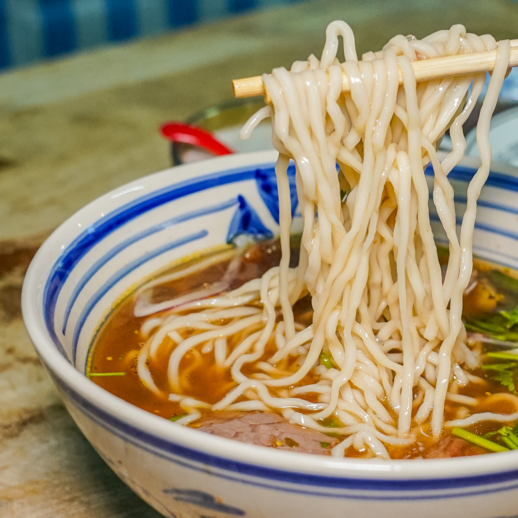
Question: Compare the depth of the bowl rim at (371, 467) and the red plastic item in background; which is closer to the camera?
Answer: bowl rim

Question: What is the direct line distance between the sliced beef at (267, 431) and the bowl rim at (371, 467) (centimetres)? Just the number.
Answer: 7.0

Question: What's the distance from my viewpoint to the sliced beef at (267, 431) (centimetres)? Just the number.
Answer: 31.9

